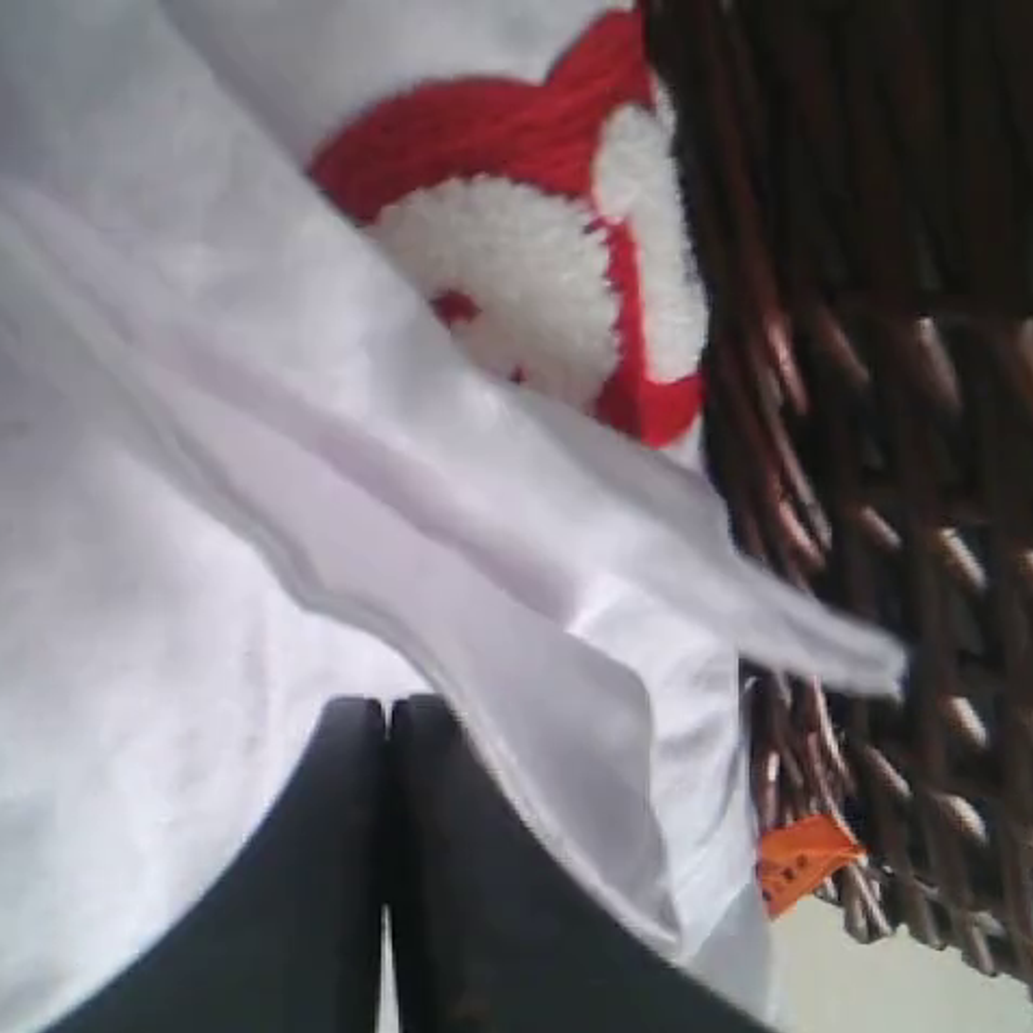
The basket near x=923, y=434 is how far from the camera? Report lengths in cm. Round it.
18 cm.
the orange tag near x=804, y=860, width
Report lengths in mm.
16 mm.
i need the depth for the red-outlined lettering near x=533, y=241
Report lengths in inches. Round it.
6 in.
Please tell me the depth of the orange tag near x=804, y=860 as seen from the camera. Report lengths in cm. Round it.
24 cm.
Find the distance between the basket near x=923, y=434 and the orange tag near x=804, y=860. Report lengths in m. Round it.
0.11 m.
